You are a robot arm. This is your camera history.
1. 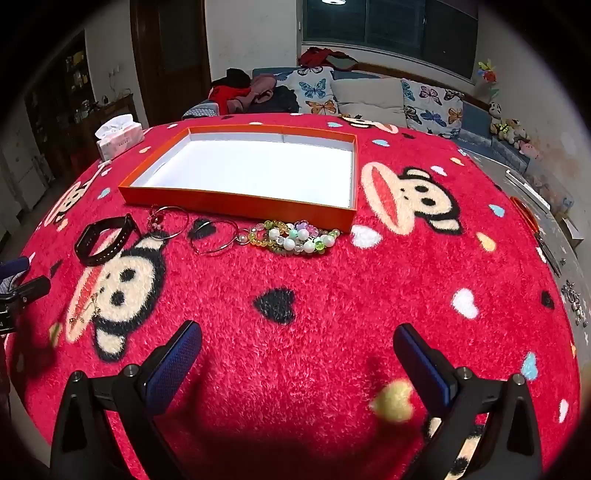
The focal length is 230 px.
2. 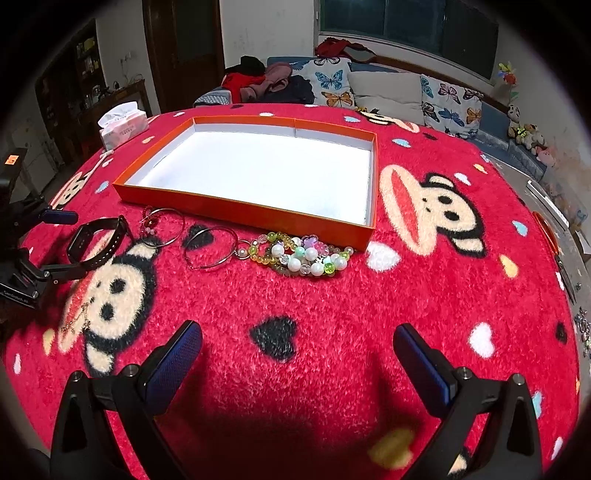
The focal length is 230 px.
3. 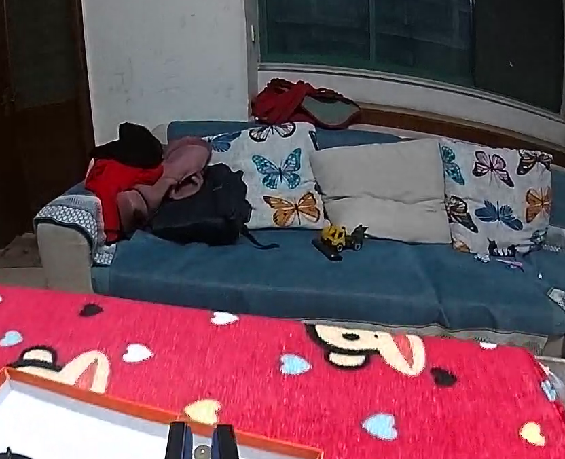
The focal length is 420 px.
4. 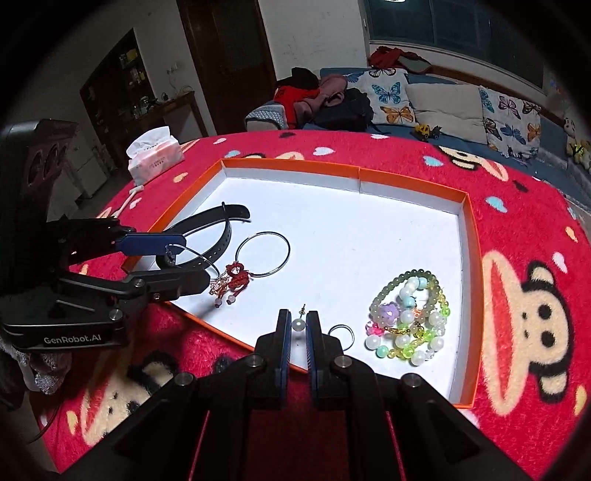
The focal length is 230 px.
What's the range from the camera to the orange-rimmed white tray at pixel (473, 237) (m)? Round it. ~0.15 m
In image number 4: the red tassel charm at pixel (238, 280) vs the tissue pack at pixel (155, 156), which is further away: The tissue pack
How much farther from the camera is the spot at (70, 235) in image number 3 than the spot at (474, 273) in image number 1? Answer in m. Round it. 1.06 m
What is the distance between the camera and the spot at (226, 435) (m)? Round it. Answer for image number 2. ~0.10 m
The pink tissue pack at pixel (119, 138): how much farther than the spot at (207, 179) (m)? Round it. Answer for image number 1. ~0.09 m
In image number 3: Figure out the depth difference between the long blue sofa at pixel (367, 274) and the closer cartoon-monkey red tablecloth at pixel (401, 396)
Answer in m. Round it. ~0.98 m
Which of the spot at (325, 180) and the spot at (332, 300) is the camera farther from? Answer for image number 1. The spot at (325, 180)
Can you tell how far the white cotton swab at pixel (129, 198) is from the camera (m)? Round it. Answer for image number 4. ~0.35 m
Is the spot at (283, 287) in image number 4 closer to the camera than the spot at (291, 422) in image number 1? No
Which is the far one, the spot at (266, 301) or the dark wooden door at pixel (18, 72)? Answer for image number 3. The dark wooden door at pixel (18, 72)
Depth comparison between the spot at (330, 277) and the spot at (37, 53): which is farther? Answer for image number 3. The spot at (37, 53)
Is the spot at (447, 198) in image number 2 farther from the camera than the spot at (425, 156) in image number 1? No
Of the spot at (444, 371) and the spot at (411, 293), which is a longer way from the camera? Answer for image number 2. The spot at (411, 293)
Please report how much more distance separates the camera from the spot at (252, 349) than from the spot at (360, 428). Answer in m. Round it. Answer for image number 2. ~0.03 m
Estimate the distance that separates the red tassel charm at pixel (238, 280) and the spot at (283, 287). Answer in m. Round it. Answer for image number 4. ~0.04 m
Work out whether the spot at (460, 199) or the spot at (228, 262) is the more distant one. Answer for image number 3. The spot at (460, 199)
